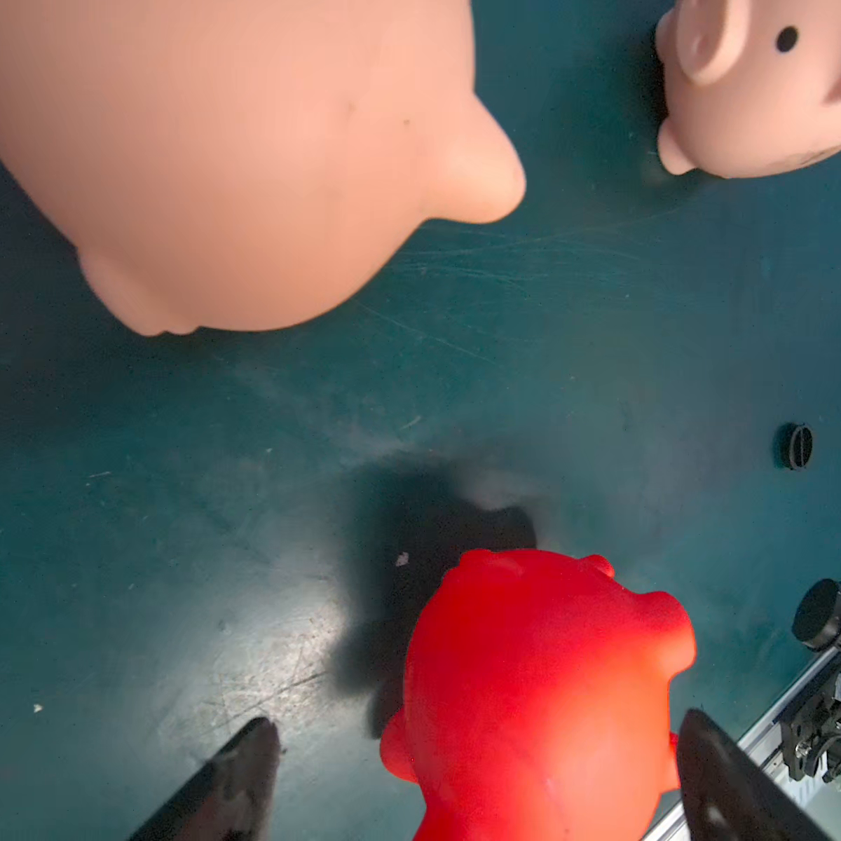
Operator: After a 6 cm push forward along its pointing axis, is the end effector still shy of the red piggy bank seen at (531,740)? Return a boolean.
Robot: False
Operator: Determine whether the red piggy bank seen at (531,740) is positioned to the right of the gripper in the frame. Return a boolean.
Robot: True
